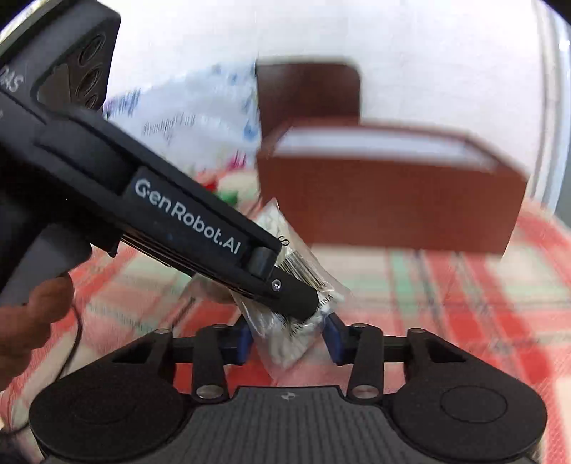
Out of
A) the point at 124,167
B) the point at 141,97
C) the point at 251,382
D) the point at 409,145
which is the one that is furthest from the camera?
the point at 141,97

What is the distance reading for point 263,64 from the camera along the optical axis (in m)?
0.440

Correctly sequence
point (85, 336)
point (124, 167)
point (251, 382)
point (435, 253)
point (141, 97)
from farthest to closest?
point (141, 97) > point (435, 253) > point (85, 336) > point (251, 382) > point (124, 167)

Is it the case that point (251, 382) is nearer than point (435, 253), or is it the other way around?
point (251, 382)

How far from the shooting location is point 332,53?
42.0 cm

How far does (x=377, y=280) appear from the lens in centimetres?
22.2

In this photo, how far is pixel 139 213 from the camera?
2.16 inches

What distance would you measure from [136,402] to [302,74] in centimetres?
55.1

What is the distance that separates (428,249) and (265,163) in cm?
18.5

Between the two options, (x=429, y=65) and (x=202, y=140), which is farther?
(x=202, y=140)

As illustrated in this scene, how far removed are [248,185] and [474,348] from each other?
1.350 ft

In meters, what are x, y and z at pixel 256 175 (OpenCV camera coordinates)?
(-0.065, -0.141, 0.490)

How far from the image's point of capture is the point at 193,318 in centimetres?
19.3

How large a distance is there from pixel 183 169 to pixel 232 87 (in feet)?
0.769

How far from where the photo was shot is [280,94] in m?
0.467

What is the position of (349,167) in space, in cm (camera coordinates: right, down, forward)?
(5.1, -7.0, 21.4)

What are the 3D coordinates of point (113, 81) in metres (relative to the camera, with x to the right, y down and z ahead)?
(-0.499, -0.476, 0.505)

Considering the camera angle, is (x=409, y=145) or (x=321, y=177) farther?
(x=409, y=145)

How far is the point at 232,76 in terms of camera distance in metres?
0.462

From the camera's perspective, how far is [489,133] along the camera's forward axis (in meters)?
0.420

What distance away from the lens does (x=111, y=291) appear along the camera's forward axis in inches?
8.65

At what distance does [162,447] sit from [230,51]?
24.94 inches

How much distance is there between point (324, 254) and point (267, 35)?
48.7 centimetres
